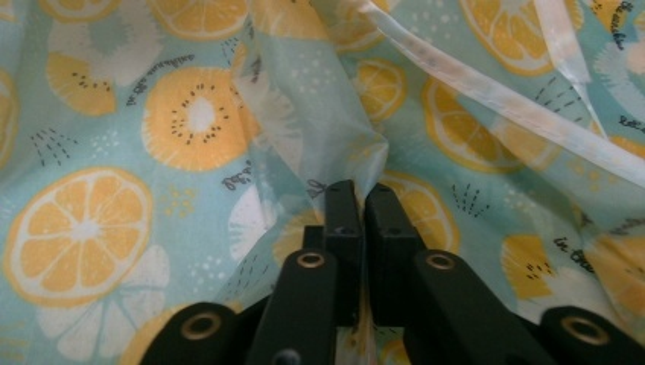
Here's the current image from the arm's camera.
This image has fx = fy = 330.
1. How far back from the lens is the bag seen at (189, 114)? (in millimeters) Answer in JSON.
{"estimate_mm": 115}
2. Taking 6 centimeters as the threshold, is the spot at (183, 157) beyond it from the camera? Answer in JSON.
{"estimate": true}
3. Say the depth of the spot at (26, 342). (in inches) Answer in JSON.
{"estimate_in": 4.2}
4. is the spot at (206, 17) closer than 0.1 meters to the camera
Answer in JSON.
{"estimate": false}
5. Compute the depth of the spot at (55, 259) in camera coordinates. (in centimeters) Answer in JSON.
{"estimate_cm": 11.5}
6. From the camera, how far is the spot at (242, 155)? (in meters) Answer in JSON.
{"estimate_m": 0.106}
